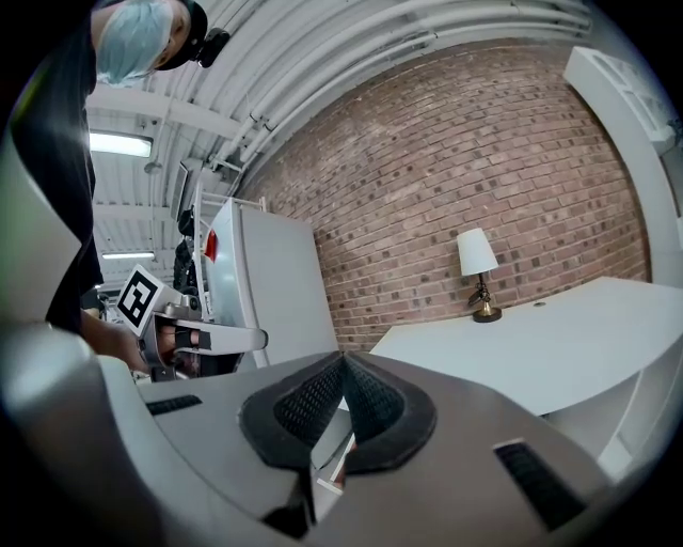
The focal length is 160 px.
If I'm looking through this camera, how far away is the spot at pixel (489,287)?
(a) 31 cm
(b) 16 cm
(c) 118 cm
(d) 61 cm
d
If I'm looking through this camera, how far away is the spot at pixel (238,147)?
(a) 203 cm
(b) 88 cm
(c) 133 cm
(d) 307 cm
c
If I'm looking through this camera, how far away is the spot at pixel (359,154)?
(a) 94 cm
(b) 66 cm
a
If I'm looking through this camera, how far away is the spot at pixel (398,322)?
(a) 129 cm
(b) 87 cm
b
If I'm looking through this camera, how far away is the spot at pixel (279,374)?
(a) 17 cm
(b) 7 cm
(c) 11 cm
b
